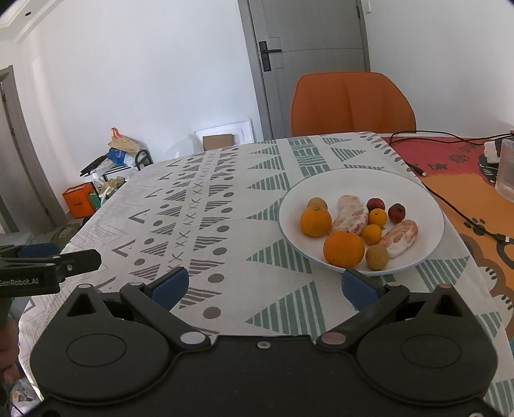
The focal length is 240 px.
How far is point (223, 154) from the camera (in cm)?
60.8
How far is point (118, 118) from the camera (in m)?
1.697
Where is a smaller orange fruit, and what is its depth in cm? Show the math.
Position in the image: (314, 220)
Opposite edges: (300, 221), (331, 221)
Apparent span = 331 − 300 = 31 px
Actual span ≈ 3.8 cm
Distance from the camera = focal length × actual span ÷ apparent span = 240 × 3.8 ÷ 31 = 29.4 cm
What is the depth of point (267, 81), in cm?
157.1
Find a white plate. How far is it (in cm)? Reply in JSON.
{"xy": [368, 184], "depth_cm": 33.5}
